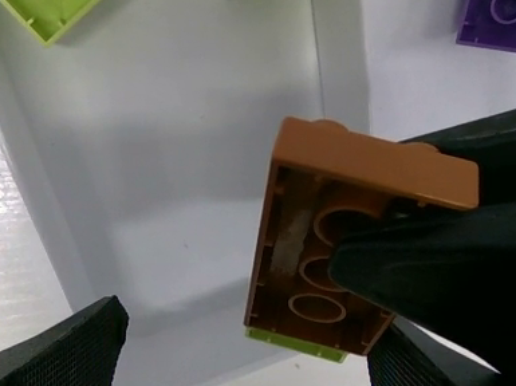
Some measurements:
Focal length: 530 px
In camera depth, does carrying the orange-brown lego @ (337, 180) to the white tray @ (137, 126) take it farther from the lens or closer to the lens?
farther
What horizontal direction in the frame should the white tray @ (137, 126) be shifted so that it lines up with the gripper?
right
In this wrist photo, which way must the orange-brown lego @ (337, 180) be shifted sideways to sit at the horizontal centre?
left
